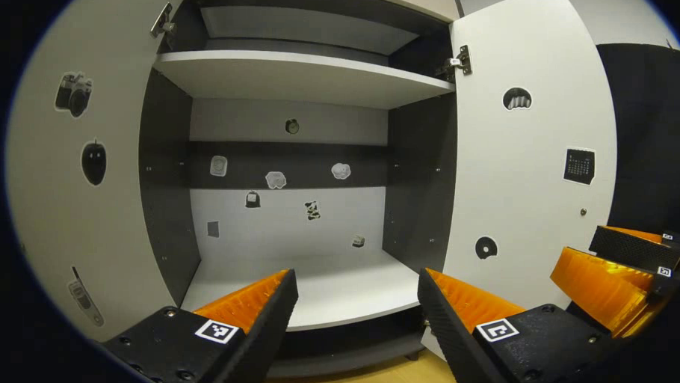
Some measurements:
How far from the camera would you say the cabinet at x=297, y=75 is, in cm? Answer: 30.4
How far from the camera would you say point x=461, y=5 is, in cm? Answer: 26.2
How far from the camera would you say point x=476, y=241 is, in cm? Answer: 30.3
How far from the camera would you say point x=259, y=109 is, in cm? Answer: 46.7
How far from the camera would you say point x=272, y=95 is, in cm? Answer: 42.2
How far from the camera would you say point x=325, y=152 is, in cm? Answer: 53.4
